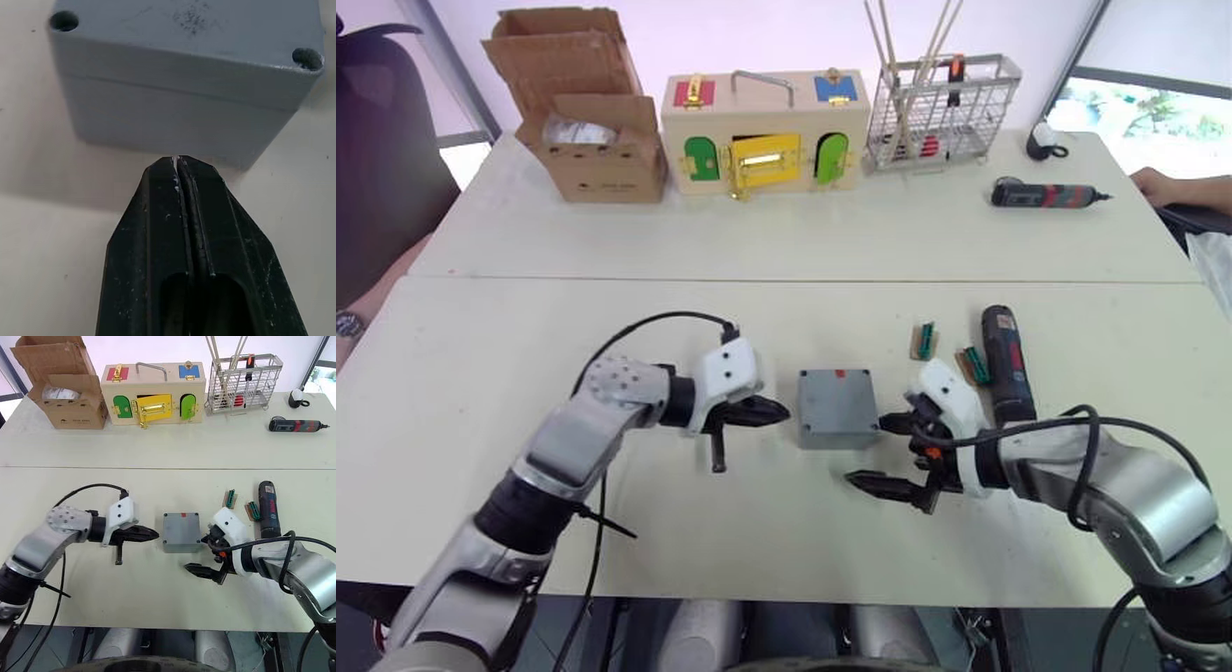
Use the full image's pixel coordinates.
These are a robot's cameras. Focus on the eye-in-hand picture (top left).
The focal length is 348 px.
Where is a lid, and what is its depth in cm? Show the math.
Position in the image: (194, 4)
Edge pixels: (52, 19), (319, 19)
Apparent span = 319 - 52 = 267 px
Actual span ≈ 6.9 cm
Distance from the camera = focal length × actual span / apparent span = 348 × 6.9 / 267 = 9.0 cm
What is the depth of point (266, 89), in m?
0.090
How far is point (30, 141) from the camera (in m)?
0.128
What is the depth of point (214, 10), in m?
0.090
